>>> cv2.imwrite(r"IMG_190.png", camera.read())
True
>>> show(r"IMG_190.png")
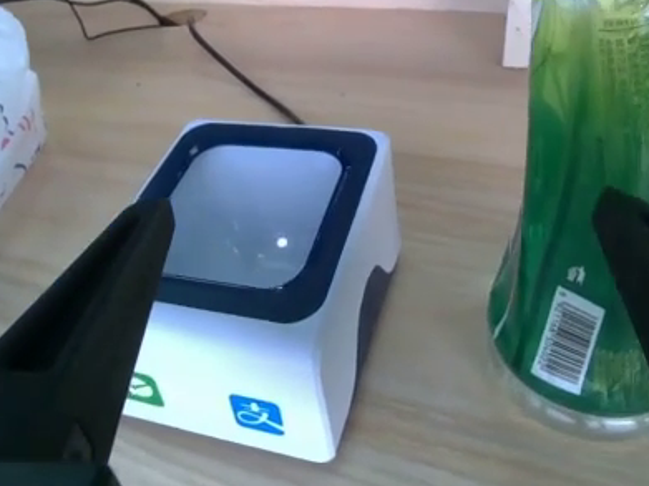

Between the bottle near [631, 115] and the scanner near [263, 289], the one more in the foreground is the bottle.
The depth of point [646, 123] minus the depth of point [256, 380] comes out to -5.6 centimeters.
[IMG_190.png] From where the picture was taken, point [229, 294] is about 17.0 centimeters away.
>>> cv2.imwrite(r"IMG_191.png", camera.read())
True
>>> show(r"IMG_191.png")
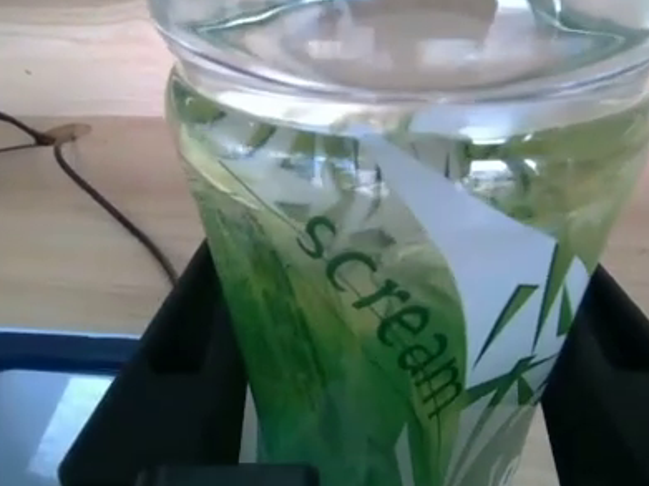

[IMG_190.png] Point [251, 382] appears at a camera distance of 16.7 centimeters.
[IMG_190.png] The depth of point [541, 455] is 18.0 centimeters.
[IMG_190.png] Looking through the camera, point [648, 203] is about 11.9 centimeters away.
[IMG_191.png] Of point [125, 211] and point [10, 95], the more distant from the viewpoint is point [10, 95].
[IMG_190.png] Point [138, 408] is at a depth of 19.8 centimeters.
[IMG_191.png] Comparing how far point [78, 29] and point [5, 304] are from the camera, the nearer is point [5, 304].
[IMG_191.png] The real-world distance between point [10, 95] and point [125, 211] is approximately 26.5 centimeters.
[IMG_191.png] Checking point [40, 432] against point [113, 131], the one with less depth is point [40, 432].
